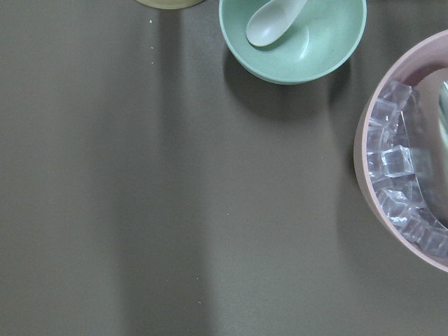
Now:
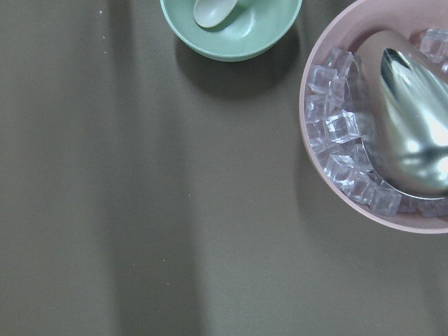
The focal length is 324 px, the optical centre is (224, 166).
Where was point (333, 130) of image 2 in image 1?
[385, 164]
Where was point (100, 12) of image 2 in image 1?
[150, 21]
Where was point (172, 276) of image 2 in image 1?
[204, 296]
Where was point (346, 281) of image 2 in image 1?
[381, 315]
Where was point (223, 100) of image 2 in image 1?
[269, 121]
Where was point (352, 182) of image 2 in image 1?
[404, 219]
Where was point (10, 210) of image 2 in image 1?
[43, 215]
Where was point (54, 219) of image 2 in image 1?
[87, 228]
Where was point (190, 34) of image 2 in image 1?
[242, 52]
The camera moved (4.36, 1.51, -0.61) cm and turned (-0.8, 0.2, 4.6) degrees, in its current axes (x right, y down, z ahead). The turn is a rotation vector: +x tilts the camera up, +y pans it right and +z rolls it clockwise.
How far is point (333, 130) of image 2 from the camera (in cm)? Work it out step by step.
Match in image 1: (385, 164)
Lens distortion: small
Without the rotation = (385, 164) rotated by (0.8, -0.2, -4.6) degrees = (383, 147)
Disparity in x = 383 - 333 = 50 px
Pixels from centre = 383 - 224 = 159 px
Depth = (focal length * move right - pixels from centre * move ahead) / disparity = (324 * 4.36 - 159 * (-0.61)) / 50 = (1412.64 - (-96.99)) / 50 = 1509.63 / 50 = 30.2 cm
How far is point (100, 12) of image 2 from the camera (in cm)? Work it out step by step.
Match in image 1: (150, 21)
Lens distortion: small
Without the rotation = (150, 21) rotated by (0.8, -0.2, -4.6) degrees = (137, 22)
Disparity in x = 137 - 100 = 37 px
Pixels from centre = 137 - 224 = -87 px
Depth = (focal length * move right - pixels from centre * move ahead) / disparity = (324 * 4.36 - (-87) * (-0.61)) / 37 = (1412.64 - 53.07) / 37 = 1359.57 / 37 = 36.7 cm
